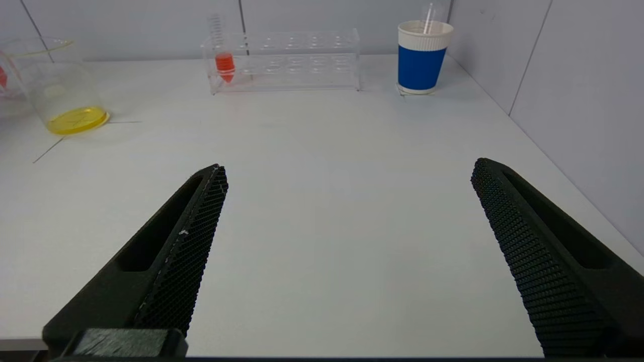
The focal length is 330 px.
* **grip width for the blue paper cup at (x=421, y=47):** 2.5 inches
* **depth reading for the blue paper cup at (x=421, y=47):** 17.7 inches
